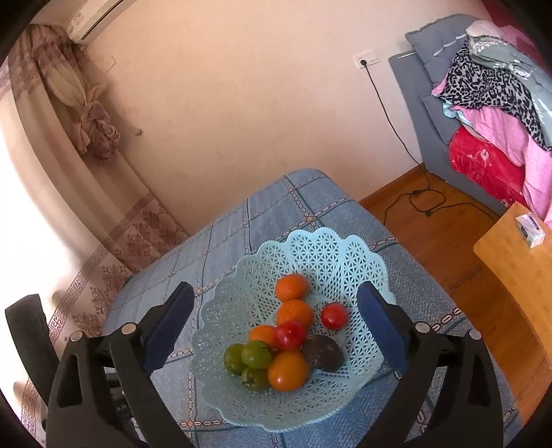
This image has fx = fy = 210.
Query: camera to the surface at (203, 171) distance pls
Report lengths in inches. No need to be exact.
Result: About 46in
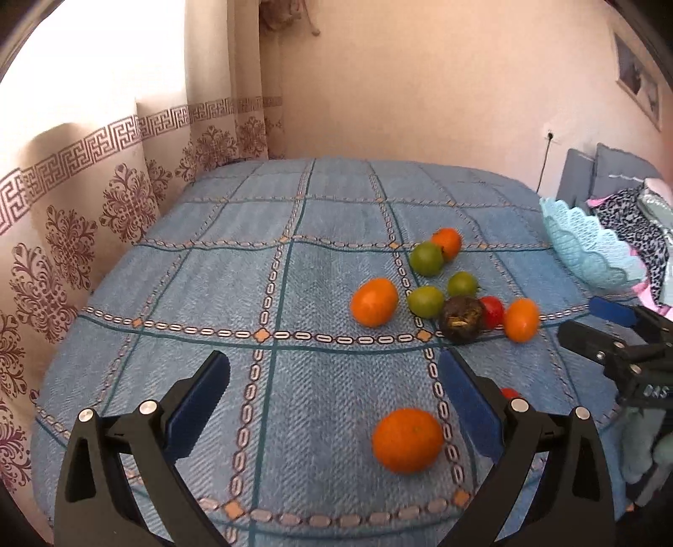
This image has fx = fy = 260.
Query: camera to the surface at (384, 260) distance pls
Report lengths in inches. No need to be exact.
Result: About 11in
